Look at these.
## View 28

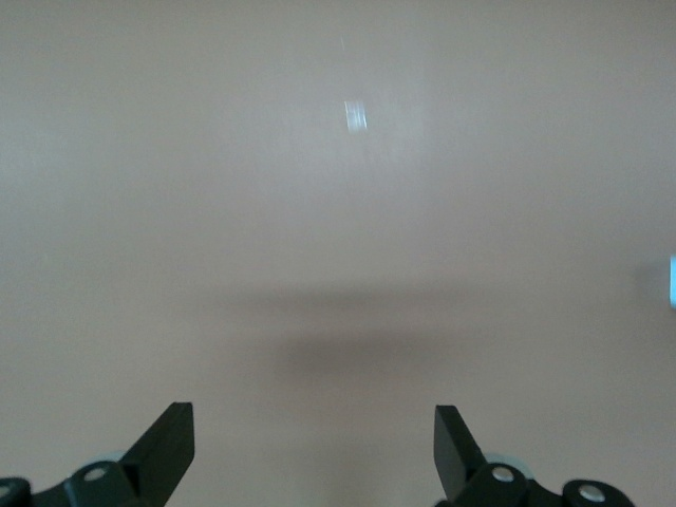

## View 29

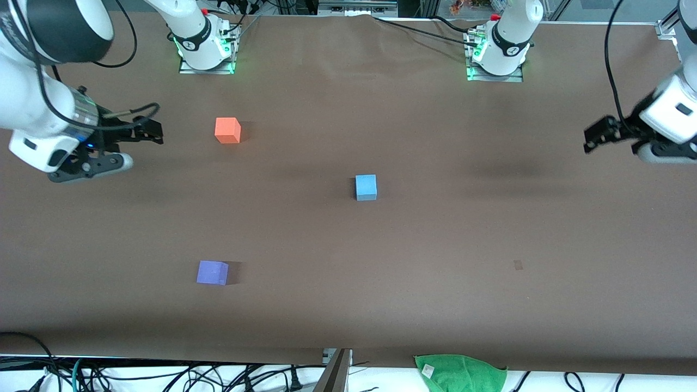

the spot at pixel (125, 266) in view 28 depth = 0.564 meters
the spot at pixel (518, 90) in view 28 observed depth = 0.509 meters
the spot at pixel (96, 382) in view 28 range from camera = 0.589 meters
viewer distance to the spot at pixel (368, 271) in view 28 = 0.549 meters
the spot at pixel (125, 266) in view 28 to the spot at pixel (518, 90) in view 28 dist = 0.569 meters
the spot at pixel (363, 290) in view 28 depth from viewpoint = 0.553 meters
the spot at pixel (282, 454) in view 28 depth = 0.590 meters
